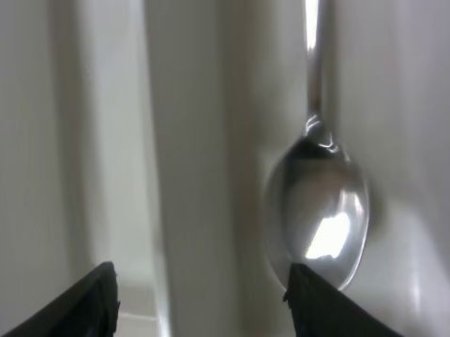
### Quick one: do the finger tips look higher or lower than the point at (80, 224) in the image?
Lower.

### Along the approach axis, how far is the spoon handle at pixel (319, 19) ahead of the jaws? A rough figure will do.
7 centimetres.

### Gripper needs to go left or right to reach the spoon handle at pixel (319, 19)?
Right.

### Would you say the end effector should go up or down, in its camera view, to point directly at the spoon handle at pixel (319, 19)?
Up.

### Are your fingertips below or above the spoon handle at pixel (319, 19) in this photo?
Below.

